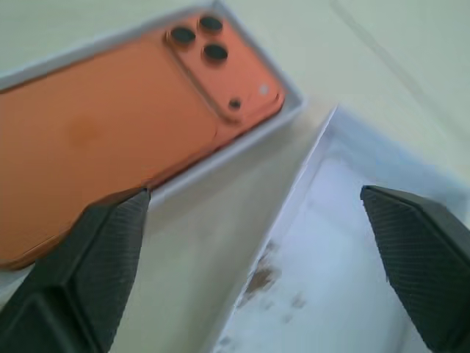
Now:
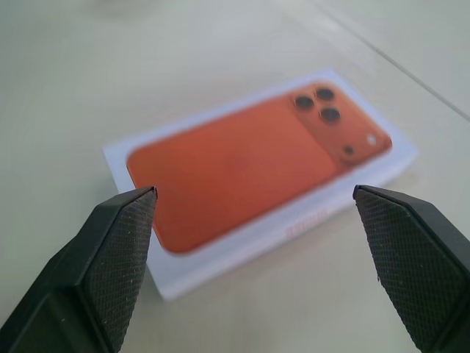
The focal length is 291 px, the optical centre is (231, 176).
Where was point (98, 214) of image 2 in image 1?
on the gripper
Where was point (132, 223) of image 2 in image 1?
on the gripper
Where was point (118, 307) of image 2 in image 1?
on the gripper
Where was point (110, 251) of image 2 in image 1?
on the gripper
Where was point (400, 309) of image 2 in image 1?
on the gripper
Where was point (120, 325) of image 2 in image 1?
on the gripper
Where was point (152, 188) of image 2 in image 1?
on the gripper
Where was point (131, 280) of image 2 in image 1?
on the gripper
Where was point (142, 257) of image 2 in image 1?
on the gripper
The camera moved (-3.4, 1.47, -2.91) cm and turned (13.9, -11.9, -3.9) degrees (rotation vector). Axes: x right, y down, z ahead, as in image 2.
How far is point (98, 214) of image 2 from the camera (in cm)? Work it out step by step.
Same point in image 1: it moves with the camera, so can't triangulate
Depth by eye: about 7.2 cm
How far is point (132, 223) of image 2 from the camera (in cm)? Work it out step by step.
Same point in image 1: it moves with the camera, so can't triangulate
Depth by eye: about 7.9 cm
